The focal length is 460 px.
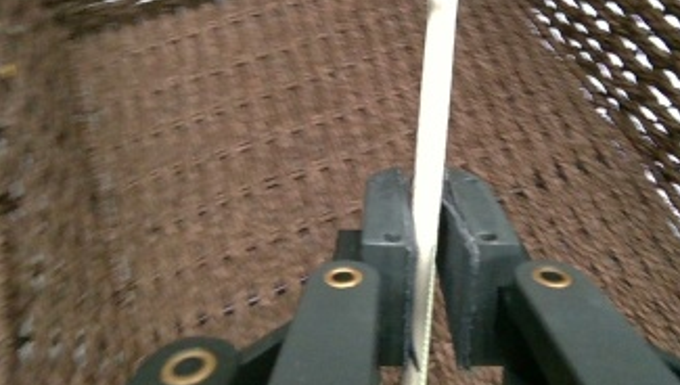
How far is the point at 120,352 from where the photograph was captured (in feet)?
0.62

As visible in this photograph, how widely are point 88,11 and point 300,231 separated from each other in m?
0.17

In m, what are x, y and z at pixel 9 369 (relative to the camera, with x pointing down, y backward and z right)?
(0.050, -0.136, -0.092)

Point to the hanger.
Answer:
(434, 126)

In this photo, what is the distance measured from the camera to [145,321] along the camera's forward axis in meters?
0.20

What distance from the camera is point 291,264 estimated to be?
0.674 feet

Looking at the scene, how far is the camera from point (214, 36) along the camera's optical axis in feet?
0.85

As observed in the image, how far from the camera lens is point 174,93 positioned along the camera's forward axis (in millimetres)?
246

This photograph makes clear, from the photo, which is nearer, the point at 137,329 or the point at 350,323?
the point at 350,323

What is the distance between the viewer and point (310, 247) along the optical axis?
0.21 meters

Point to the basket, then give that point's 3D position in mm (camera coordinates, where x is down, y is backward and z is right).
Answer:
[193,118], at (-38, -239, -75)

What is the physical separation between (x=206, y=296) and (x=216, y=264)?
0.01 metres

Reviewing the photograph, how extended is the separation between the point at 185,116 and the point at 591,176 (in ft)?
0.68

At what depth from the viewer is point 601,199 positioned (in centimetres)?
20.9

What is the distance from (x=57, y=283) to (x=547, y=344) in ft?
0.56

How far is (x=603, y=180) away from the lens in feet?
0.70

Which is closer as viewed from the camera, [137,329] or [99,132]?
[137,329]

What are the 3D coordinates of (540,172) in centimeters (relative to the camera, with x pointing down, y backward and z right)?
(-1.0, -21.7, 9.9)

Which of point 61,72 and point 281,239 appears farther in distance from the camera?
point 61,72
